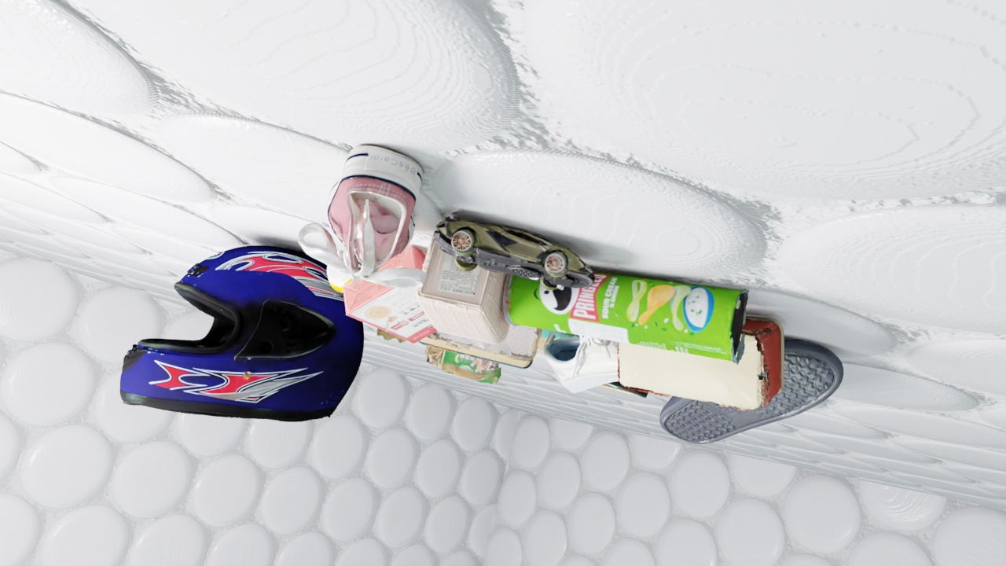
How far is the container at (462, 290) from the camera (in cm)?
77.2
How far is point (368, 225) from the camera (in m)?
0.610
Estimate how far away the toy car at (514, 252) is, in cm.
68.2
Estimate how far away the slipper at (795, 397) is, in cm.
90.7
